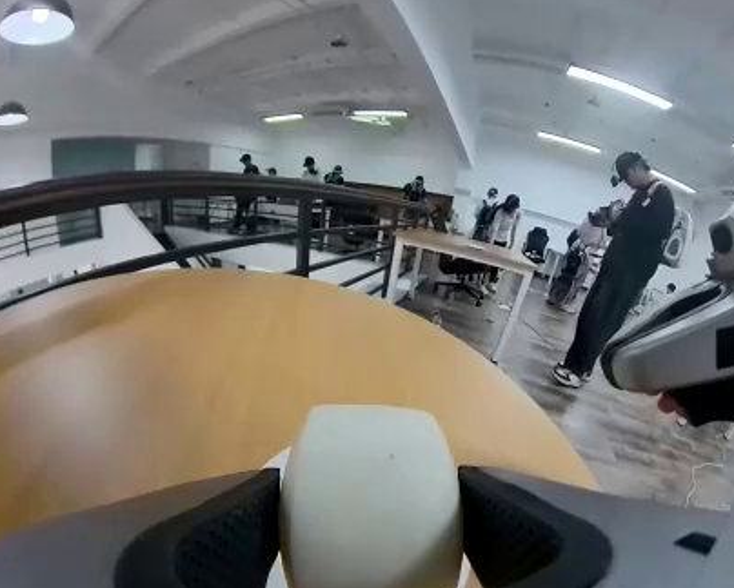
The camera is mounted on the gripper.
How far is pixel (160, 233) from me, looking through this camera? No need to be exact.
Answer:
538 centimeters
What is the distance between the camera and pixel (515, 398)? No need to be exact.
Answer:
30 centimeters
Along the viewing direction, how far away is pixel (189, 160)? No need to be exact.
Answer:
562 centimeters
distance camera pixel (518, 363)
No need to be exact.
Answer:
199 centimeters
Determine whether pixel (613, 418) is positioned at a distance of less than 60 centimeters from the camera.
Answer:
no
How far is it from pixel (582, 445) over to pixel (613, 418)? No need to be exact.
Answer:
55 centimeters
